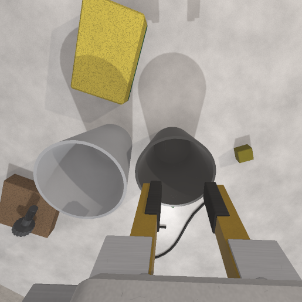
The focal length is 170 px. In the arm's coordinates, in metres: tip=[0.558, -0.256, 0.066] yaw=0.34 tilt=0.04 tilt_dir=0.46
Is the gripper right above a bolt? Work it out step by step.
Bolt: at (26, 223)
Where the gripper would land: (173, 133)
Offset right in the picture ≈ -0.233 m
Offset up in the picture ≈ -0.137 m
Picture right, in the arm's axes = (cos(yaw), sin(yaw)) = (cos(0.34), sin(0.34)) = (0.943, 0.333)
Picture up, in the arm's axes = (-sin(yaw), cos(yaw)) = (-0.333, 0.943)
Move = offset right * picture right + offset up * picture up = -0.233 * (0.943, 0.333) + (-0.137) * (-0.333, 0.943) = (-0.174, -0.207) m
New position = tip + move = (0.558, -0.256) + (-0.174, -0.207) = (0.384, -0.463) m
Length of the move = sqrt((-0.174)^2 + (-0.207)^2) = 0.270 m
Lined up (within 0.02 m)? 0.270 >= 0.02, so no
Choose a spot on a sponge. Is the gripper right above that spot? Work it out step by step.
Sponge: at (107, 48)
Where the gripper would land: (173, 133)
Offset right in the picture ≈ -0.075 m
Offset up in the picture ≈ 0.108 m
Picture right, in the arm's axes = (cos(yaw), sin(yaw)) = (cos(0.34), sin(0.34)) = (0.943, 0.333)
Picture up, in the arm's axes = (-sin(yaw), cos(yaw)) = (-0.333, 0.943)
Move = offset right * picture right + offset up * picture up = -0.075 * (0.943, 0.333) + 0.108 * (-0.333, 0.943) = (-0.107, 0.077) m
New position = tip + move = (0.558, -0.256) + (-0.107, 0.077) = (0.451, -0.179) m
Length of the move = sqrt((-0.107)^2 + 0.077^2) = 0.132 m
Lined up (within 0.02 m)? 0.132 >= 0.02, so no
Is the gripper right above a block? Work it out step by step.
Block: at (243, 153)
Where the gripper would land: (173, 133)
Offset right in the picture ≈ 0.106 m
Offset up in the picture ≈ -0.027 m
Picture right, in the arm's axes = (cos(yaw), sin(yaw)) = (cos(0.34), sin(0.34)) = (0.943, 0.333)
Picture up, in the arm's axes = (-sin(yaw), cos(yaw)) = (-0.333, 0.943)
Move = offset right * picture right + offset up * picture up = 0.106 * (0.943, 0.333) + (-0.027) * (-0.333, 0.943) = (0.109, 0.010) m
New position = tip + move = (0.558, -0.256) + (0.109, 0.010) = (0.667, -0.246) m
Length of the move = sqrt(0.109^2 + 0.010^2) = 0.109 m
Lined up (within 0.02 m)? 0.109 >= 0.02, so no
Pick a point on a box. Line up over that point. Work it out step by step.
Box: at (20, 202)
Where the gripper would land: (173, 133)
Offset right in the picture ≈ -0.250 m
Offset up in the picture ≈ -0.112 m
Picture right, in the arm's axes = (cos(yaw), sin(yaw)) = (cos(0.34), sin(0.34)) = (0.943, 0.333)
Picture up, in the arm's axes = (-sin(yaw), cos(yaw)) = (-0.333, 0.943)
Move = offset right * picture right + offset up * picture up = -0.250 * (0.943, 0.333) + (-0.112) * (-0.333, 0.943) = (-0.198, -0.189) m
New position = tip + move = (0.558, -0.256) + (-0.198, -0.189) = (0.360, -0.445) m
Length of the move = sqrt((-0.198)^2 + (-0.189)^2) = 0.274 m
Lined up to begin with (within 0.02 m)? 0.274 >= 0.02, so no
